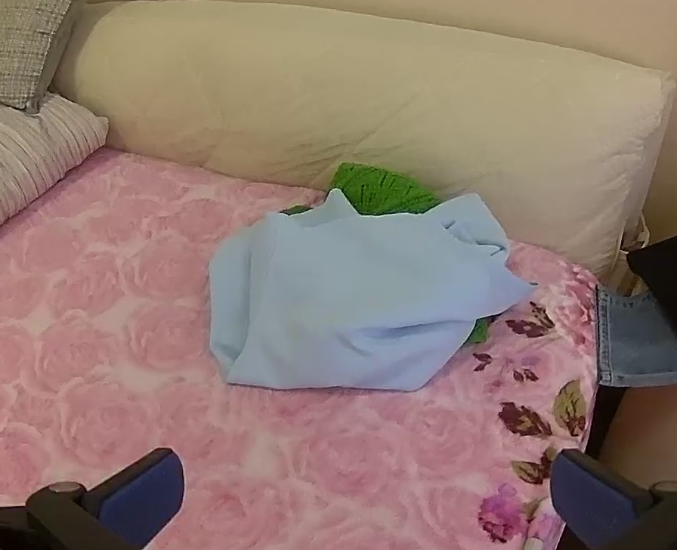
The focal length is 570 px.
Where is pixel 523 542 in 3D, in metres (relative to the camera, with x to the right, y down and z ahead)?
(0.176, 0.253, 0.482)

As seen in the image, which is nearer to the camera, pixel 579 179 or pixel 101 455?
pixel 101 455

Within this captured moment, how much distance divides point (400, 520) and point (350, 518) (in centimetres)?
4.7

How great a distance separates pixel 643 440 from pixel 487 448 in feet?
1.147

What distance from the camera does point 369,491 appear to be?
53.0 cm

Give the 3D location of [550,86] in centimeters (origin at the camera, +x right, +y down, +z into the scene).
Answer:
(29.9, -27.9, 75.6)

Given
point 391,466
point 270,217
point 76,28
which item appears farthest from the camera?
point 76,28

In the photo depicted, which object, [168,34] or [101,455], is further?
[168,34]

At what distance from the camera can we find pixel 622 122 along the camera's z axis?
738 millimetres

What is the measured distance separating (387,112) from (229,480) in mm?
569

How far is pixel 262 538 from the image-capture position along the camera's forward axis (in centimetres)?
48.9

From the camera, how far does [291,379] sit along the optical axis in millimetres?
620

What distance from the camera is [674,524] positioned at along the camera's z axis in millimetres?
76

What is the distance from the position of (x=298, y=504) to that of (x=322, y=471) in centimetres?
4.5

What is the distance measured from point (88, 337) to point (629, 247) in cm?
84.3

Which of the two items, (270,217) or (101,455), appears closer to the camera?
(101,455)

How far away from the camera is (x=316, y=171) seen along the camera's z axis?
36.15 inches

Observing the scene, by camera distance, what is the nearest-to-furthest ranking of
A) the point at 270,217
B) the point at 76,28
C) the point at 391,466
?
the point at 391,466, the point at 270,217, the point at 76,28

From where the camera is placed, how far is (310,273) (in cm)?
66.4

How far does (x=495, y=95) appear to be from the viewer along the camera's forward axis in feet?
2.558

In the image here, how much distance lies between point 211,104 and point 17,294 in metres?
0.442

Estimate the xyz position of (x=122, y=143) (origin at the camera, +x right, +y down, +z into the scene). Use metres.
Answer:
(-0.422, -0.266, 1.050)

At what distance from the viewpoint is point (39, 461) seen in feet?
1.812
